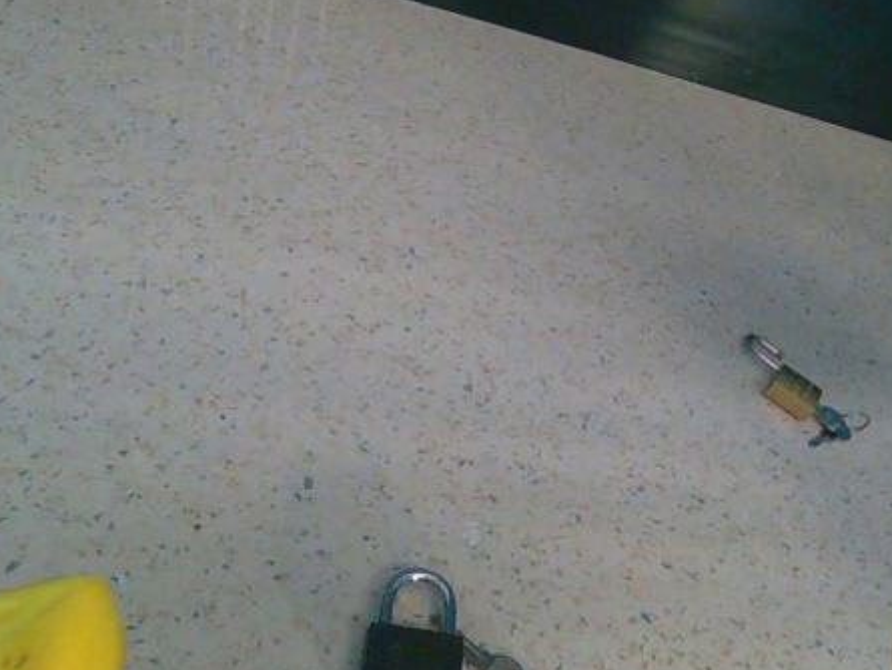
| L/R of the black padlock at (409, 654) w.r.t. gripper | Left |
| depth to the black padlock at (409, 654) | 245 mm |
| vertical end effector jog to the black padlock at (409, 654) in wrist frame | 127 mm down |
